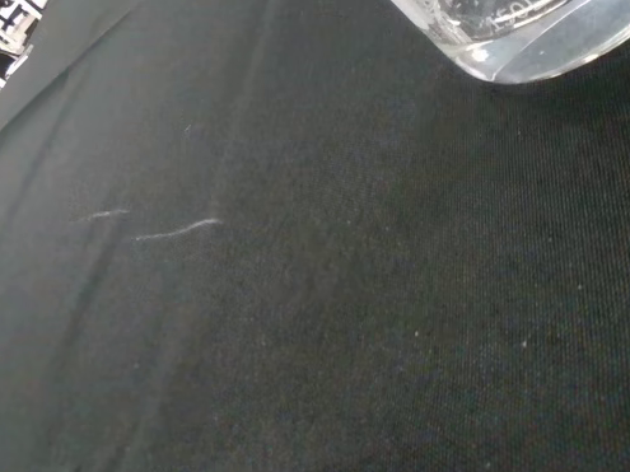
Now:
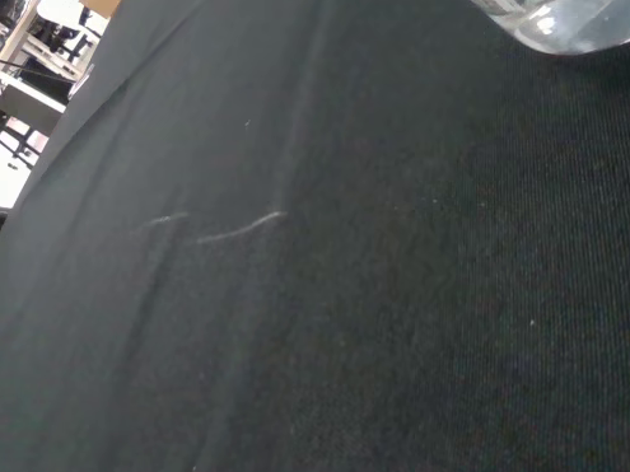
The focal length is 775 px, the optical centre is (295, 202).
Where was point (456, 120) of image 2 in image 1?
[370, 150]
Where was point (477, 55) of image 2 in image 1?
[392, 93]
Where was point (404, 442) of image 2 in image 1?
[309, 430]
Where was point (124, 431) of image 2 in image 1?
[61, 415]
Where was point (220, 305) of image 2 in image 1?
[156, 302]
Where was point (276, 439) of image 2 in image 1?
[202, 425]
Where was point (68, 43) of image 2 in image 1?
[2, 11]
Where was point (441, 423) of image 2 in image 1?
[340, 414]
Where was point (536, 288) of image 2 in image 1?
[422, 305]
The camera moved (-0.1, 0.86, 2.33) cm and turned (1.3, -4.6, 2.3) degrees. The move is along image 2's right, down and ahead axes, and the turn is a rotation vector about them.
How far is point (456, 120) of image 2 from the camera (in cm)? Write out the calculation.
Match in image 1: (370, 150)
Lens distortion: small
Corrected for the turn = (370, 150) rotated by (-1.3, 4.6, -2.3) degrees = (431, 163)
Disparity in y = 163 - 120 = 43 px
Pixels from centre = 163 - 202 = -39 px
Depth = (focal length * move down - pixels from centre * move ahead) / disparity = (775 * 0.86 - (-39) * 2.33) / 43 = (666.5 - (-90.87)) / 43 = 757.37 / 43 = 17.6 cm
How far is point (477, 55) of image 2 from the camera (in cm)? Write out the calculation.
Match in image 1: (392, 93)
Lens distortion: small
Corrected for the turn = (392, 93) rotated by (-1.3, 4.6, -2.3) degrees = (451, 104)
Disparity in y = 104 - 55 = 49 px
Pixels from centre = 104 - 202 = -98 px
Depth = (focal length * move down - pixels from centre * move ahead) / disparity = (775 * 0.86 - (-98) * 2.33) / 49 = (666.5 - (-228.34)) / 49 = 894.84 / 49 = 18.3 cm
